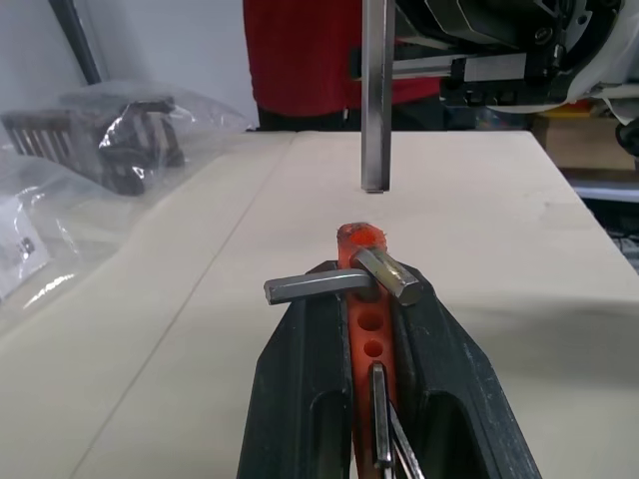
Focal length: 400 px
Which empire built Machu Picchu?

The Inca Empire

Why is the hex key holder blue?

It's red-orange, not blue.

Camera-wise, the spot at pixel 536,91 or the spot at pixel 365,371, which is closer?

spot at pixel 365,371

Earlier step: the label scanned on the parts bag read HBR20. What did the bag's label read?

HBR20

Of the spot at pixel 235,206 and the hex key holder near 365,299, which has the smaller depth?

hex key holder near 365,299

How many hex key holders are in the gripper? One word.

One

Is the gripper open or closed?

The gripper is closed around an object.

